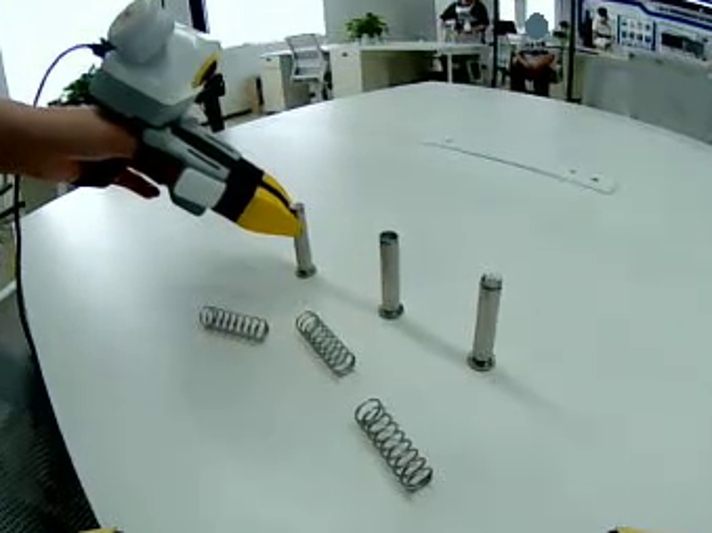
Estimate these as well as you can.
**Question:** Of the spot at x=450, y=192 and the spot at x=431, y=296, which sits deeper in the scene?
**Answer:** the spot at x=450, y=192

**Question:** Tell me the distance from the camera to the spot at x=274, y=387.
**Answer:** around 24.6 cm

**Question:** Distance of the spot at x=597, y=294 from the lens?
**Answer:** around 29.7 cm

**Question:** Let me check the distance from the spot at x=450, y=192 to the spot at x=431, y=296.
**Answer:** around 20.3 cm

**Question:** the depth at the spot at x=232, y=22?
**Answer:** around 424.3 cm

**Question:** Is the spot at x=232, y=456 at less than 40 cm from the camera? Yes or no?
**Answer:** yes

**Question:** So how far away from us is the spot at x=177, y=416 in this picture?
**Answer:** around 23.0 cm

